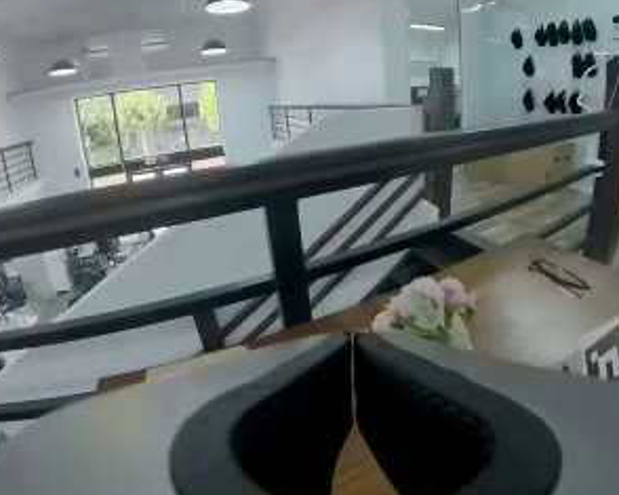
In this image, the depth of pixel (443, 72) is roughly 2.01 m.
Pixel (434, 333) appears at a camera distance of 0.48 m.
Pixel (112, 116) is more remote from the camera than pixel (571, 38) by 3.11 m.
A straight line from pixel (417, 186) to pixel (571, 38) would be 2.48 m long.
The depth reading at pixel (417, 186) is 2.45 m.
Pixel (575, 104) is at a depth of 2.48 m.
